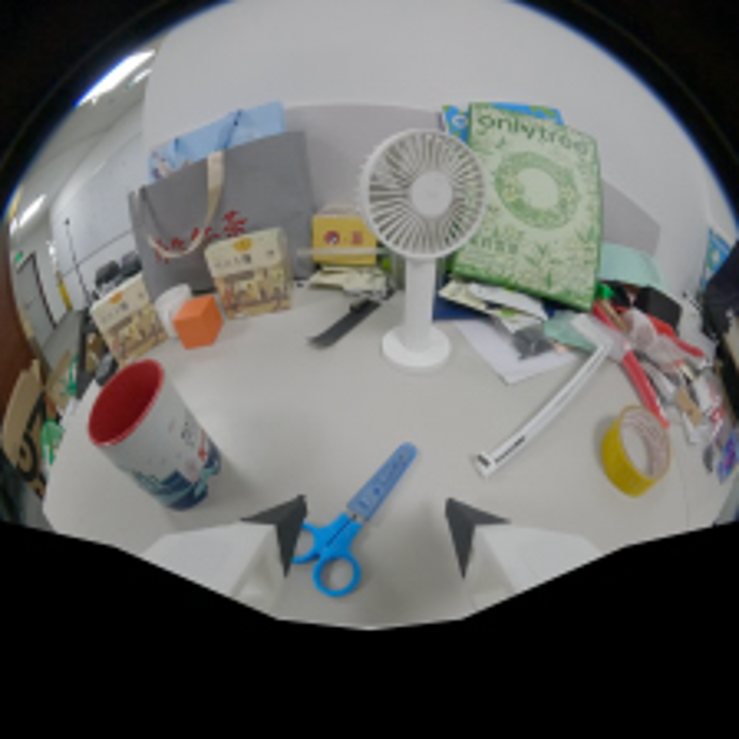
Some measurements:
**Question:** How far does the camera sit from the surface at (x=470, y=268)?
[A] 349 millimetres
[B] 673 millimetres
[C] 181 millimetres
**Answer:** A

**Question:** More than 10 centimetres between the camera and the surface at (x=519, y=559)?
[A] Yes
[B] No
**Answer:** B

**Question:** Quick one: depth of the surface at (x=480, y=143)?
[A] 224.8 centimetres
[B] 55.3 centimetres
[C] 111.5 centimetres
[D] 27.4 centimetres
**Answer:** D

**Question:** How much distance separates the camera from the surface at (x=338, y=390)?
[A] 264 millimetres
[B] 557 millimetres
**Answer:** A

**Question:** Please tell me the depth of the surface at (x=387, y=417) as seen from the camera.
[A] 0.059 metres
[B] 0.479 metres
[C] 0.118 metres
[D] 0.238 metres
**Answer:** D

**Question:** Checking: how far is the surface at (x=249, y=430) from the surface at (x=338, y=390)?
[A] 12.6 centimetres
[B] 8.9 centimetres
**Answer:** B

